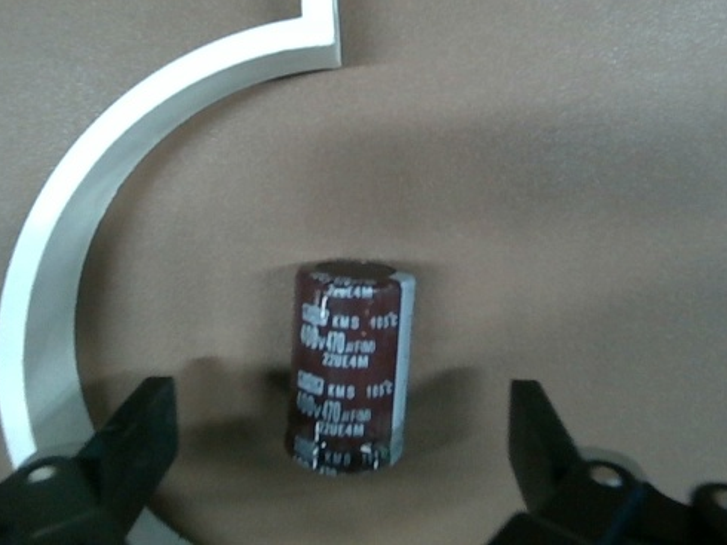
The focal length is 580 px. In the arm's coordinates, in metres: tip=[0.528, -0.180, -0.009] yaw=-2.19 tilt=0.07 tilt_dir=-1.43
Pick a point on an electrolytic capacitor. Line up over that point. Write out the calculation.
Electrolytic capacitor: pixel (353, 367)
Spot straight below the gripper: (342, 412)
Gap right in the picture ≈ 0.005 m
Gap up in the picture ≈ 0.023 m
Picture right, in the arm's axes = (cos(yaw), sin(yaw)) = (cos(-2.19), sin(-2.19)) = (-0.580, -0.814)
Picture up, in the arm's axes = (-sin(yaw), cos(yaw)) = (0.814, -0.580)
Move = gap right × picture right + gap up × picture up = 0.005 × (-0.580, -0.814) + 0.023 × (0.814, -0.580) = (0.016, -0.017) m
Goal = tip + move = (0.528, -0.180) + (0.016, -0.017) = (0.544, -0.197) m
Distance to move = √(0.016² + (-0.017)²) = 0.023 m
Already lined up (within 0.02 m)? 0.023 ≥ 0.02, so no
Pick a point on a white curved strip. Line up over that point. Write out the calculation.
White curved strip: pixel (91, 204)
Spot straight below the gripper: (342, 412)
Gap right in the picture ≈ -0.061 m
Gap up in the picture ≈ 0.062 m
Picture right, in the arm's axes = (cos(yaw), sin(yaw)) = (cos(-2.19), sin(-2.19)) = (-0.580, -0.814)
Picture up, in the arm's axes = (-sin(yaw), cos(yaw)) = (0.814, -0.580)
Move = gap right × picture right + gap up × picture up = -0.061 × (-0.580, -0.814) + 0.062 × (0.814, -0.580) = (0.086, 0.014) m
Goal = tip + move = (0.528, -0.180) + (0.086, 0.014) = (0.614, -0.166) m
Distance to move = √(0.086² + 0.014²) = 0.087 m
Already lined up (within 0.02 m)? 0.087 ≥ 0.02, so no
